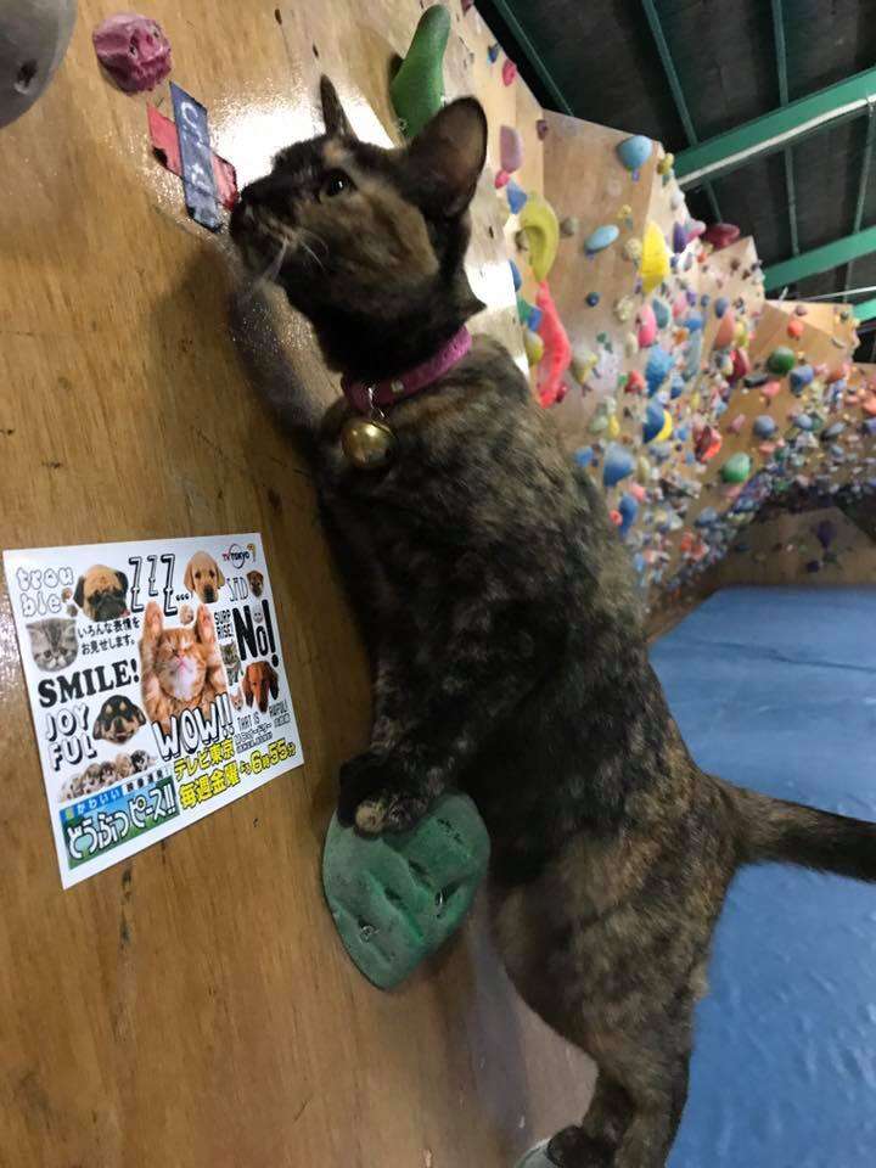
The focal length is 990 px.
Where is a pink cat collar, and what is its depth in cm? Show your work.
Position in the image: (409, 378)
Edges: (351, 404), (470, 346)
Apparent size = sqrt((470 - 351)^2 + (404 - 346)^2) = 132 px
Actual size: about 8.4 cm
Distance = focal length * actual size / apparent size = 990 * 8.4 / 132 = 63.0 cm
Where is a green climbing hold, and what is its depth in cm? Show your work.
Position in the image: (403, 886)
Edges: (347, 952), (473, 806)
Apparent size = sqrt((473 - 347)^2 + (952 - 806)^2) = 193 px
Actual size: about 11.7 cm
Distance = focal length * actual size / apparent size = 990 * 11.7 / 193 = 60.0 cm
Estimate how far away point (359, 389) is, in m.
0.626
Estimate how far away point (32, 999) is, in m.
0.407
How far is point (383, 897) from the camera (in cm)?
58.5
